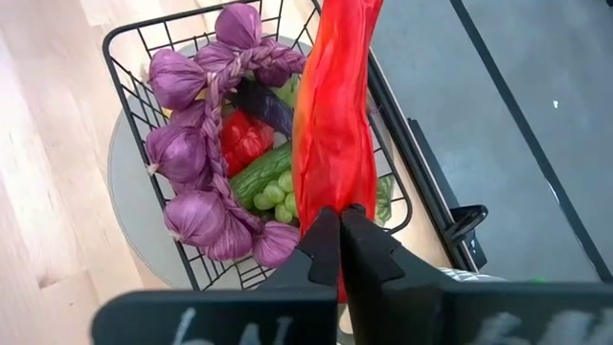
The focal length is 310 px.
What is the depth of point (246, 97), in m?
0.34
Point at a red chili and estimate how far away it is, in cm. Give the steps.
Pixel: (333, 125)
Edge pixels: (294, 116), (367, 119)
Size in pixels = sqrt((367 - 294)**2 + (119 - 116)**2) = 73 px
Real size ~ 2.7 cm
Distance = focal length * real size / size in pixels = 310 * 2.7 / 73 = 11.5 cm
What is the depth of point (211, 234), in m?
0.25
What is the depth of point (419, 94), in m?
1.46
